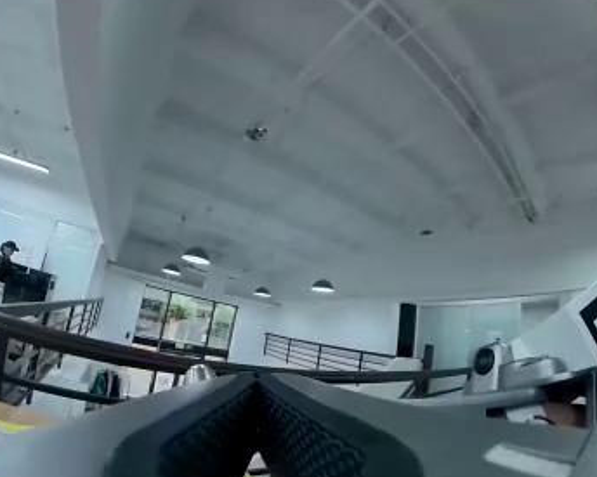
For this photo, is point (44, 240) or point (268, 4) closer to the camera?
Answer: Point (268, 4).
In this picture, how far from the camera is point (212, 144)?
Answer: 12.4 feet.
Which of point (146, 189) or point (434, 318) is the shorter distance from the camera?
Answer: Point (146, 189).
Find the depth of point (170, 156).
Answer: 13.5 feet.
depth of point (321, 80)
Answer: 8.5 feet.
